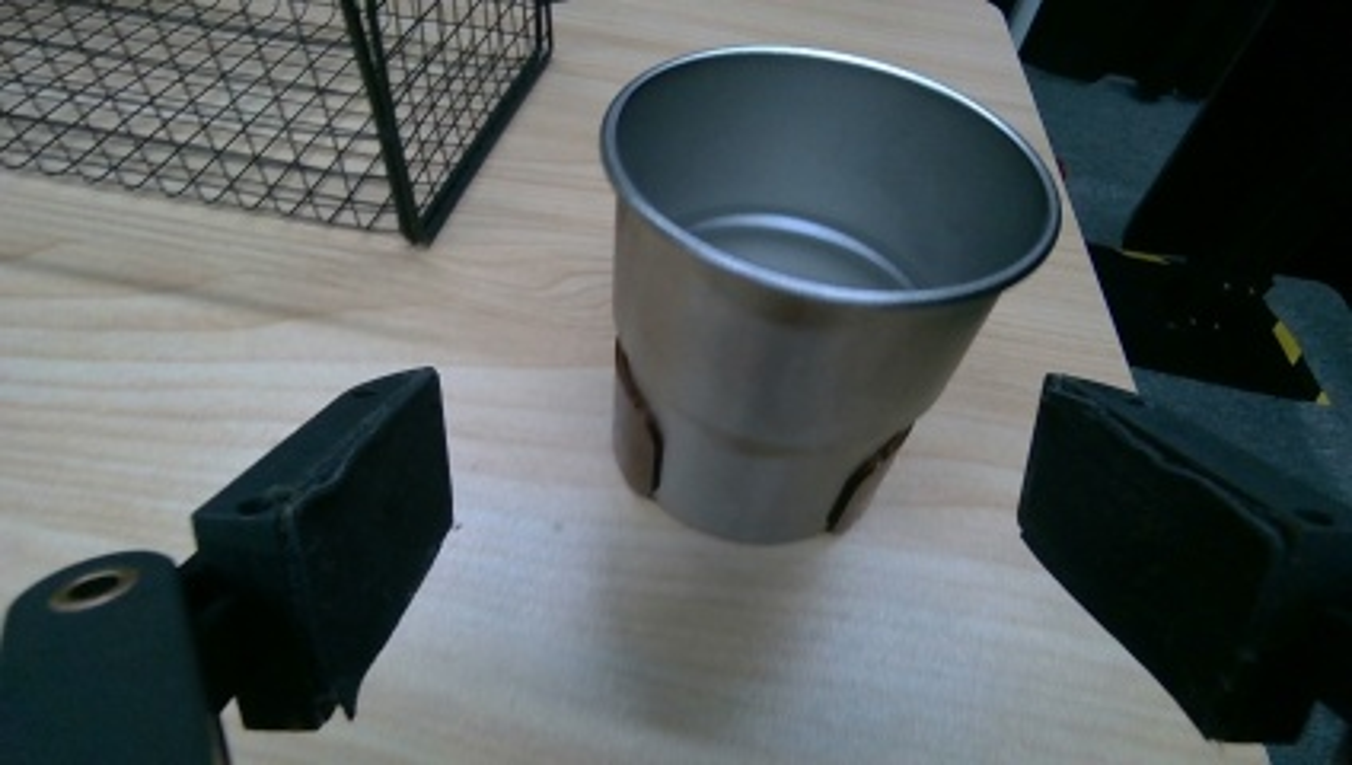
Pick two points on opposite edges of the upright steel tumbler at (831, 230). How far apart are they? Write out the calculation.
True span ≈ 10.2 cm
Edge pixels: (823, 52), (845, 527)
Span in the image = √((845 − 823)² + (527 − 52)²) = 476 px
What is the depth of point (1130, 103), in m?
1.74
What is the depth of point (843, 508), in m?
0.15
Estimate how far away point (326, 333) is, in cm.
19.3
